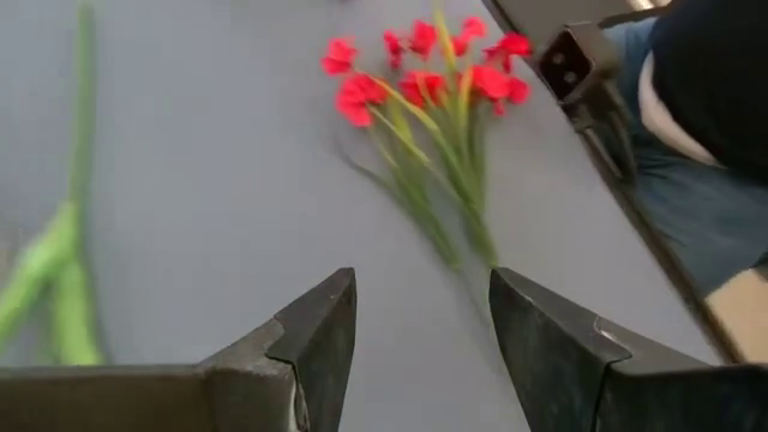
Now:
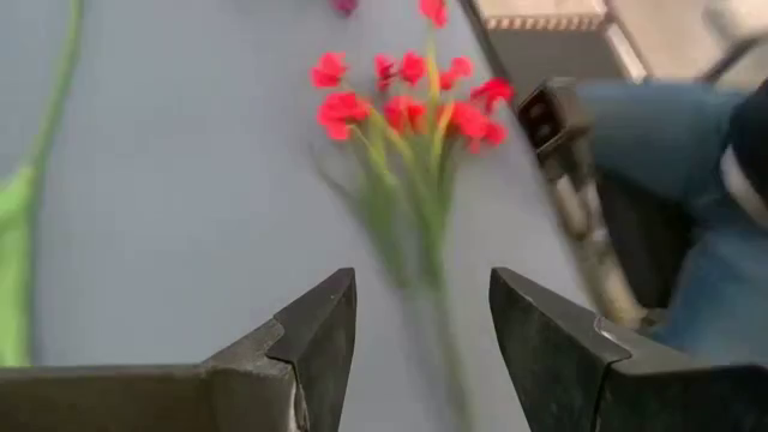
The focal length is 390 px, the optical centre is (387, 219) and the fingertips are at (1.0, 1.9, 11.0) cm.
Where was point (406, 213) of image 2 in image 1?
[442, 188]
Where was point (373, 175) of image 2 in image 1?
[402, 156]
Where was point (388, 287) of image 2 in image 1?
[437, 266]
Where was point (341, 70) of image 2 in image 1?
[350, 53]
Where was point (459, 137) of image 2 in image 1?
[482, 100]
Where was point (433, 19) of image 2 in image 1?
out of view
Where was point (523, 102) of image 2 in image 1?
[543, 53]
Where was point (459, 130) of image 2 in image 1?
[481, 92]
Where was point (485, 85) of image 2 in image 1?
[500, 44]
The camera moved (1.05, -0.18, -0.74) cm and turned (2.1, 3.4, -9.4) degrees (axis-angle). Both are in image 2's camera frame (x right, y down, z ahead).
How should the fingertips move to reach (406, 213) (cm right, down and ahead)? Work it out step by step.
Same point in image 1: (442, 188)
Lens distortion: small
Corrected for the turn = (442, 188) rotated by (-2.1, -3.4, 9.4) degrees = (422, 210)
Parallax in x = 422 − 406 = 16 px
Pixels from centre = 422 − 387 = 35 px
Depth = (focal length × move right − pixels from centre × move ahead) ÷ parallax = (390 × 1.05 − 35 × (-0.74)) ÷ 16 = (409.5 − (-25.9)) ÷ 16 = 435.4 ÷ 16 = 27.2 cm
Right of the camera = (x − centre x) × depth ÷ focal length = (406 − 387) × 27.2 ÷ 390 = 1.3 cm
Down from the camera = (y − centre y) × depth ÷ focal length = (213 − 219) × 27.2 ÷ 390 = -0.4 cm
From the fingertips = (right, down, depth) − fingertips = (1.3, -0.4, 27.2) − (1.0, 1.9, 11.0) = (0.3, -2.3, 16.2) cm
Would the fingertips close on that exact spot? no
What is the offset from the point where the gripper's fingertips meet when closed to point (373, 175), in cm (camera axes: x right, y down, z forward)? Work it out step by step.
Same point in image 1: (402, 156)
Lens distortion: small
Corrected for the turn = (402, 156) rotated by (-2.1, -3.4, 9.4) degrees = (388, 172)
Parallax in x = 388 − 373 = 15 px
Pixels from centre = 388 − 387 = 1 px
Depth = (focal length × move right − pixels from centre × move ahead) ÷ parallax = (390 × 1.05 − 1 × (-0.74)) ÷ 15 = (409.5 − (-0.74)) ÷ 15 = 410.24 ÷ 15 = 27.3 cm
Right of the camera = (x − centre x) × depth ÷ focal length = (373 − 387) × 27.3 ÷ 390 = -1.0 cm
Down from the camera = (y − centre y) × depth ÷ focal length = (175 − 219) × 27.3 ÷ 390 = -3.1 cm
From the fingertips = (right, down, depth) − fingertips = (-1.0, -3.1, 27.3) − (1.0, 1.9, 11.0) = (-2.0, -5.0, 16.3) cm
Would the fingertips close on that exact spot? no
